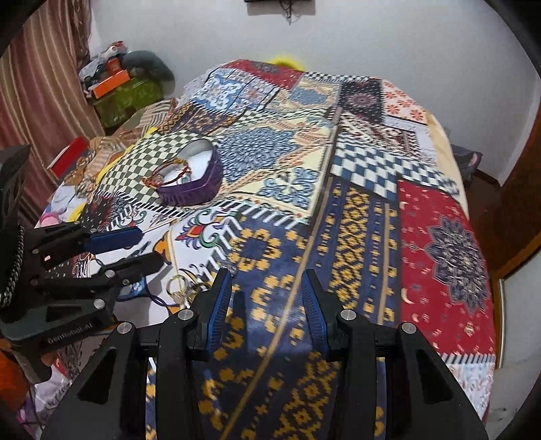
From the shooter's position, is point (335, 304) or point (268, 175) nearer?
point (335, 304)

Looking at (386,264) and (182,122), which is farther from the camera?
(182,122)

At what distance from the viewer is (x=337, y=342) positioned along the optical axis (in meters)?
0.066

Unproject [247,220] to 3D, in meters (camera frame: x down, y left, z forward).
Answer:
(-0.003, 0.014, 0.183)

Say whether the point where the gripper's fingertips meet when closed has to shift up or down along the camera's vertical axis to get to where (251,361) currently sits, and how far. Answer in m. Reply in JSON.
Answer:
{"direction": "down", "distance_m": 0.046}

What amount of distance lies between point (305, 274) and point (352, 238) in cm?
8.5

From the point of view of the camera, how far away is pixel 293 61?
102.7cm

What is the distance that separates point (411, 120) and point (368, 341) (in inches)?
23.60

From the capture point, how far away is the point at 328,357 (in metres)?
0.064

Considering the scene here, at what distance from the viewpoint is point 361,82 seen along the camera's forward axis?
0.526 m

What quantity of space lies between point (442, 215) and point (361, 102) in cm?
47.6

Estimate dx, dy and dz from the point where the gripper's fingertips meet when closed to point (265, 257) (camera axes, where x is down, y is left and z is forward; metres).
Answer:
(-0.011, -0.001, 0.030)

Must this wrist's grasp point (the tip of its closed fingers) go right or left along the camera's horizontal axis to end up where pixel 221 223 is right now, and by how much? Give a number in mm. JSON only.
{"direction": "left", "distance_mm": 38}

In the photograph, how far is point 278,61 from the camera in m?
1.053

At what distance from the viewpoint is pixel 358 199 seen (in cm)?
20.4

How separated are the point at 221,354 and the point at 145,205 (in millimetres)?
241

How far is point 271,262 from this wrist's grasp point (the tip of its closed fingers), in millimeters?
28

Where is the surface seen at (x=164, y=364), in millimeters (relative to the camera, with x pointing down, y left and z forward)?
(45, 32, 50)

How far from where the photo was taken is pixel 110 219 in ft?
0.807

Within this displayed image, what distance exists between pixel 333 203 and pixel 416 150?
36.1 centimetres

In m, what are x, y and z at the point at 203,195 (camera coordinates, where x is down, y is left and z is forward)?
(-0.033, 0.071, 0.236)

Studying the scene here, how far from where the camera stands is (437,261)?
14.9cm

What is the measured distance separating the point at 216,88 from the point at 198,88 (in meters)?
0.067

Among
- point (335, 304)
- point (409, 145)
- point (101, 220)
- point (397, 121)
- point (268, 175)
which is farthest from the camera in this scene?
point (397, 121)

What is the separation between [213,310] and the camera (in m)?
0.084

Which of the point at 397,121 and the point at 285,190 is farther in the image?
the point at 397,121

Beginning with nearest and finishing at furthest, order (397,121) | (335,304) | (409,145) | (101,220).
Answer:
1. (335,304)
2. (101,220)
3. (409,145)
4. (397,121)
